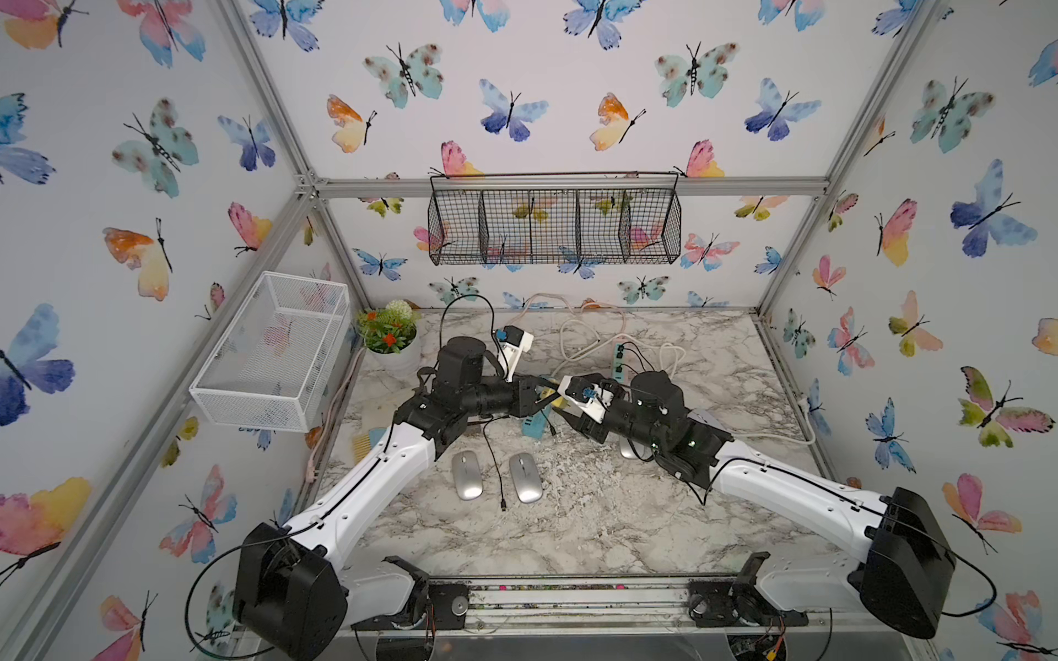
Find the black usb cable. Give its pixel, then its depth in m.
(504, 506), 0.870 m
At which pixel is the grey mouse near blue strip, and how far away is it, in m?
(527, 480), 0.889 m
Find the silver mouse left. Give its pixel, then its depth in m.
(466, 466), 0.909 m
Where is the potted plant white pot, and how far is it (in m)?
(382, 362), 1.025 m
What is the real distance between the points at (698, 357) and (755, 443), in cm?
26.5
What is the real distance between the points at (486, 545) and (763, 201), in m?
1.006
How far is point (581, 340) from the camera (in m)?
1.168
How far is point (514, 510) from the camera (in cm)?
86.9
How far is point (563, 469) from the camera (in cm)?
92.5
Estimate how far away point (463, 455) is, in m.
0.927
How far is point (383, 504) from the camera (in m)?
0.489
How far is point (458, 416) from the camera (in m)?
0.586
